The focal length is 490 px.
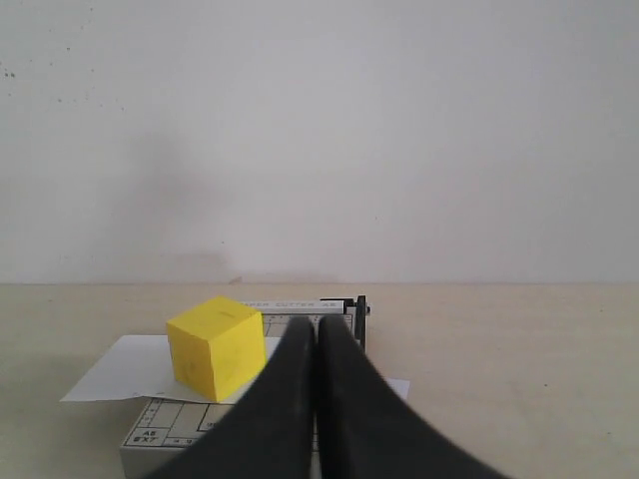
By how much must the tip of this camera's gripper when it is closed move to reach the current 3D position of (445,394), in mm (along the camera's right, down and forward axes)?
(123, 138, 353)

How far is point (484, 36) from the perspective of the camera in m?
0.57

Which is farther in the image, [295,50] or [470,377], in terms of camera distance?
[295,50]

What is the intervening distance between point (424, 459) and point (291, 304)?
52.1cm

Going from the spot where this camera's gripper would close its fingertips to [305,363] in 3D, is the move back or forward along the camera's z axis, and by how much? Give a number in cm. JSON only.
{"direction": "back", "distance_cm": 2.8}

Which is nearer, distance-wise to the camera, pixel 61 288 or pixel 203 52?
pixel 203 52

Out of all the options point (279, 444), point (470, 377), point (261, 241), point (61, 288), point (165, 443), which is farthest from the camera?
point (61, 288)

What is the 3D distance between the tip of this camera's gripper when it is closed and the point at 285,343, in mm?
22

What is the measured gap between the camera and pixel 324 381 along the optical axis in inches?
3.62

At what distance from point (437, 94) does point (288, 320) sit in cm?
32.5

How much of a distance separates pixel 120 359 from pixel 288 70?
379 mm

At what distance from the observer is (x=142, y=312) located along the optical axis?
66.4 cm

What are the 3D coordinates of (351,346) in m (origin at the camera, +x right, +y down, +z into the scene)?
(0.007, 0.026, 0.099)

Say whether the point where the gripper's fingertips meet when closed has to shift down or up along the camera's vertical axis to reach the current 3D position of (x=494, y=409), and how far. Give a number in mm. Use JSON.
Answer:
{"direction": "down", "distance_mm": 142}

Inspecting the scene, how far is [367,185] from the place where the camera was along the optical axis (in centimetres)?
65.2

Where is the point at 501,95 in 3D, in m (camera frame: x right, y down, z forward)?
(0.221, -0.147, 0.596)

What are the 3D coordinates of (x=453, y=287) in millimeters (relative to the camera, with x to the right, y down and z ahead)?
(188, 98, 681)

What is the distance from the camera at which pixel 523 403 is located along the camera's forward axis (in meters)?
0.45

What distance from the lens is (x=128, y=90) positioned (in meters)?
0.64

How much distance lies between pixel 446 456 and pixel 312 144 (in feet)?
1.94

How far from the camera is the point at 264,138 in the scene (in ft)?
2.11

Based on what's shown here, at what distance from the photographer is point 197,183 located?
0.67 m

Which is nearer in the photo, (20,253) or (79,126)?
(79,126)

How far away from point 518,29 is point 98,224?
60.7cm

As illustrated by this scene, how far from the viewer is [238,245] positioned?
0.70m

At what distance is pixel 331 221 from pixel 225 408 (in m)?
0.32

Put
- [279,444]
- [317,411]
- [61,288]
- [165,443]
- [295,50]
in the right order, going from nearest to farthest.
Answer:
1. [279,444]
2. [317,411]
3. [165,443]
4. [295,50]
5. [61,288]
